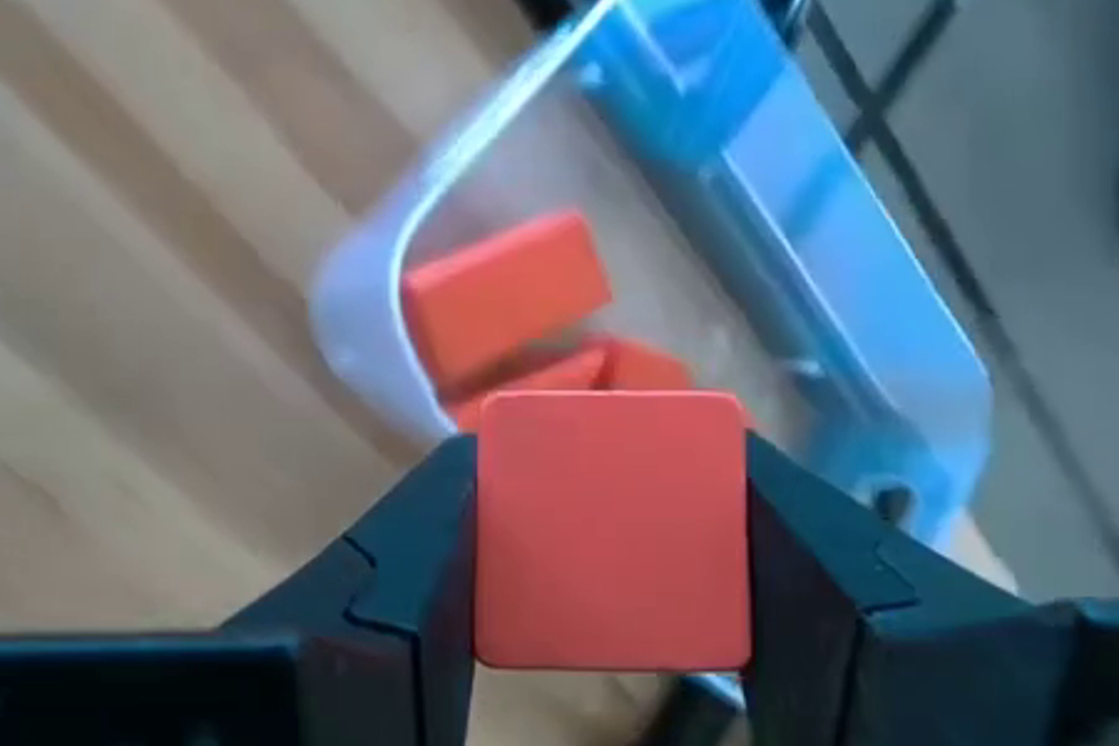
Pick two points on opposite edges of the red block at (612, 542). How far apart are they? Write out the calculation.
True size ≈ 2.9 cm
Opposite edges: (612, 394), (612, 670)
Size in pixels = 670 - 394 = 276 px
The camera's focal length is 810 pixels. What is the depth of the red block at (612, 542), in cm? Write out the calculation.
Depth = focal length × true size / size in pixels = 810 × 2.9 / 276 = 8.5 cm
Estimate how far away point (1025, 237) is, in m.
2.306
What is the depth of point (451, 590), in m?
0.075
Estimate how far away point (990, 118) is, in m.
2.228
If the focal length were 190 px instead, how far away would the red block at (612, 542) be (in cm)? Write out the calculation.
Depth = focal length × true size / size in pixels = 190 × 2.9 / 276 = 2.0 cm
